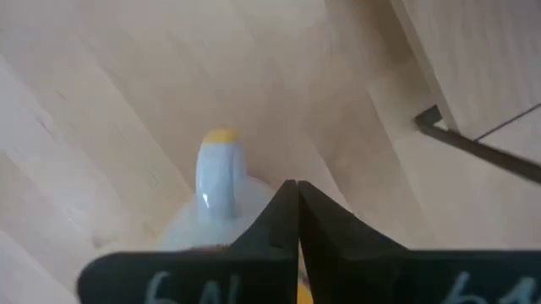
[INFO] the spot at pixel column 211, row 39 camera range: 0.17 m
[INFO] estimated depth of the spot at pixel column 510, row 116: 0.15 m
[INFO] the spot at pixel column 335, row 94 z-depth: 0.18 m
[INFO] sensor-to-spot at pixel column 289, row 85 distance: 0.18 m
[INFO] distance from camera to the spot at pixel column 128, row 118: 0.18 m
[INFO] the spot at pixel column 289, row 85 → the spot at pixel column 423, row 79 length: 0.09 m
